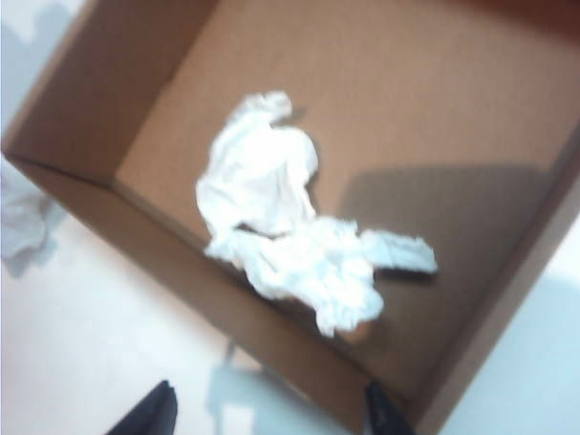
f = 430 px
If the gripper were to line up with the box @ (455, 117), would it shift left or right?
Right

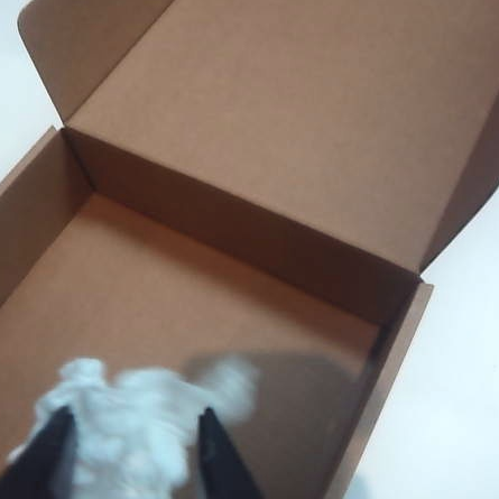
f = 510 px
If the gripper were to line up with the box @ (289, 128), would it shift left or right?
Right

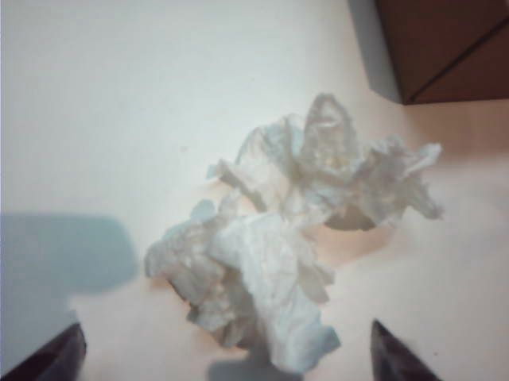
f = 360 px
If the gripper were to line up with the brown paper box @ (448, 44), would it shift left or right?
Right

